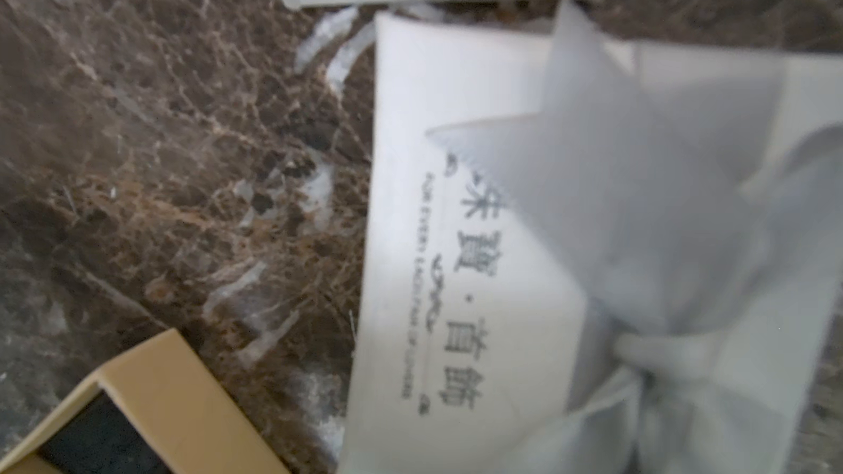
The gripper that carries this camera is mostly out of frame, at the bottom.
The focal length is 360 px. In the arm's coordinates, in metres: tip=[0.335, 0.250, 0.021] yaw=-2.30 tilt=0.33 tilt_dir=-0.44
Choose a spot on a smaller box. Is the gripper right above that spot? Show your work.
Smaller box: pixel (156, 381)
Going straight down, the gripper lands at: (377, 440)
Gap right in the image ≈ -0.053 m
Gap up in the image ≈ 0.022 m
Image right, in the arm's axes = (cos(yaw), sin(yaw)) = (cos(-2.30), sin(-2.30)) = (-0.666, -0.746)
Image up, in the arm's axes = (-sin(yaw), cos(yaw)) = (0.746, -0.666)
Move = gap right × image right + gap up × image up = -0.053 × (-0.666, -0.746) + 0.022 × (0.746, -0.666) = (0.052, 0.025) m
Goal = tip + move = (0.335, 0.250) + (0.052, 0.025) = (0.387, 0.275) m
Length of the move = √(0.052² + 0.025²) = 0.058 m
Lined up (within 0.02 m)? 0.058 ≥ 0.02, so no
